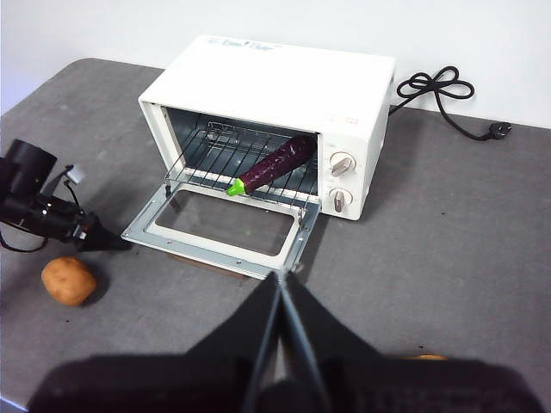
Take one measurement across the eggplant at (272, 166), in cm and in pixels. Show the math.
Actual size: about 3.8 cm
Edge pixels: (265, 157), (279, 176)
Apparent size = sqrt((279 - 265)^2 + (176 - 157)^2) = 24 px
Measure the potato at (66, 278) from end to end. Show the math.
Actual size: about 8.0 cm
Edge pixels: (52, 260), (84, 300)
Apparent size = sqrt((84 - 52)^2 + (300 - 260)^2) = 51 px
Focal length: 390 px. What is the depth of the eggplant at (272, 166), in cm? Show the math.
Distance from the camera = focal length * actual size / apparent size = 390 * 3.8 / 24 = 61.8 cm
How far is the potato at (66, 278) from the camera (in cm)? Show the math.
Distance from the camera = focal length * actual size / apparent size = 390 * 8.0 / 51 = 61.2 cm
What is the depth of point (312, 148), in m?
0.630
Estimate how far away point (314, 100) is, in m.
0.564
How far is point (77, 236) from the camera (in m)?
0.570
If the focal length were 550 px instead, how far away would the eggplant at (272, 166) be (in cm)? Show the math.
Distance from the camera = focal length * actual size / apparent size = 550 * 3.8 / 24 = 87.1 cm
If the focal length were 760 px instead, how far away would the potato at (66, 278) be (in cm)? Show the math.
Distance from the camera = focal length * actual size / apparent size = 760 * 8.0 / 51 = 119.2 cm
